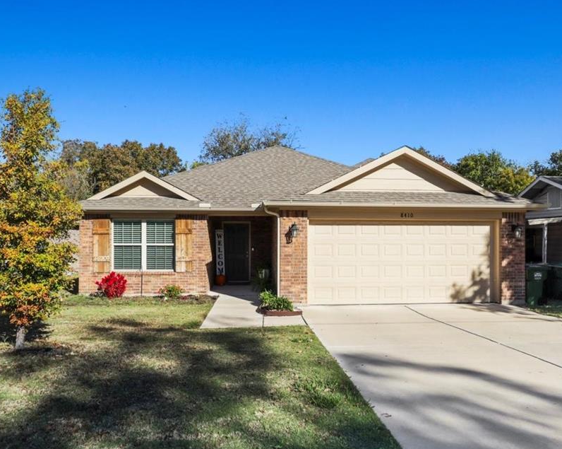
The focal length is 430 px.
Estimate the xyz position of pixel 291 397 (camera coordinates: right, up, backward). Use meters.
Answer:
(0.11, -1.90, -4.74)

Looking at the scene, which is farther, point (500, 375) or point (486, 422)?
point (500, 375)

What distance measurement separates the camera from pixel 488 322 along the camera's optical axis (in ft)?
29.5

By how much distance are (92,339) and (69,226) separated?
6.67 feet

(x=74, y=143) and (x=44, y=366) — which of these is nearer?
(x=44, y=366)

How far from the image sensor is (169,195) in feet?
43.7

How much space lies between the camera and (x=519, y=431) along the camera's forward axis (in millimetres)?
3951

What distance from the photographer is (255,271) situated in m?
14.5

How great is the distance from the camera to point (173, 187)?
42.9 feet

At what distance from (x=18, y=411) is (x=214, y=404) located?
6.48 ft

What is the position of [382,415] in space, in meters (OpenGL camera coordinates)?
(1.03, -1.94, -4.35)

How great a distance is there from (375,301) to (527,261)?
11.3 metres

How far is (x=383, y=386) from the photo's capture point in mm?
5155

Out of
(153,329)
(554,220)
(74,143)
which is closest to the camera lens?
(153,329)

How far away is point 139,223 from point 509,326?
33.0ft

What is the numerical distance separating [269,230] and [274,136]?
24.4 metres

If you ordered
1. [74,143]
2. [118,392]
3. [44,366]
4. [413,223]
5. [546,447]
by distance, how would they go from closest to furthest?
[546,447] → [118,392] → [44,366] → [413,223] → [74,143]

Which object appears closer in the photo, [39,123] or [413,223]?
[39,123]

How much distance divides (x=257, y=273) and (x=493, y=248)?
22.4 ft

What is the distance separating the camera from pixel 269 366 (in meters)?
5.87

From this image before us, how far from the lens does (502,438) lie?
12.6ft

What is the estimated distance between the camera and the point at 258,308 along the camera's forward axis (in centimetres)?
1057

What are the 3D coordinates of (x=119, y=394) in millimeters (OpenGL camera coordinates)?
(-1814, -1907, -4862)
